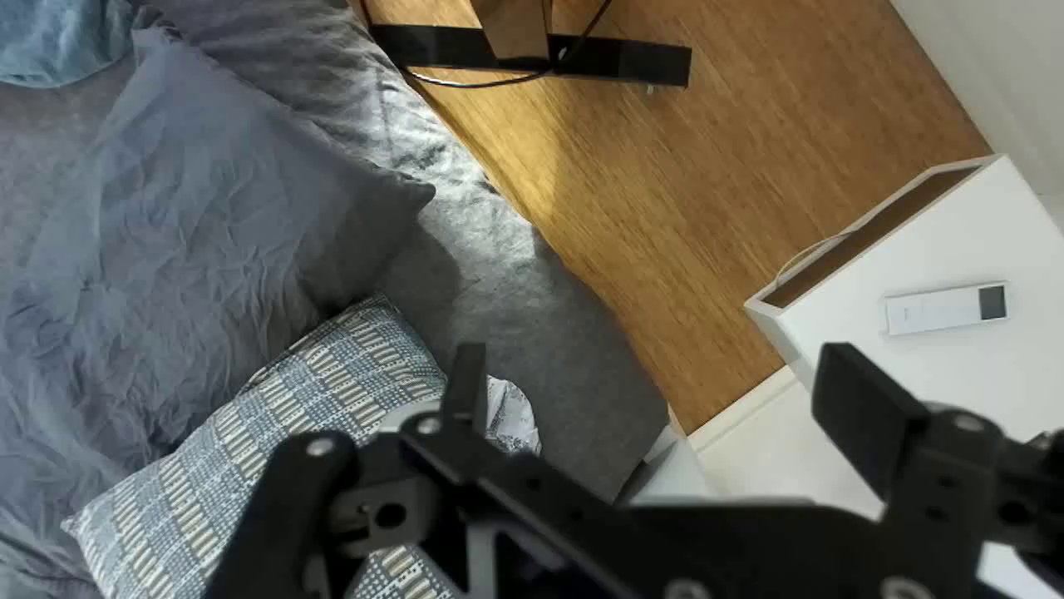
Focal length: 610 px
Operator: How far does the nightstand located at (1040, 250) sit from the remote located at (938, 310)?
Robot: 127 millimeters
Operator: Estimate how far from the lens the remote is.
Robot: 663 millimeters
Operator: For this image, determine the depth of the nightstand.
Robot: 662 millimeters
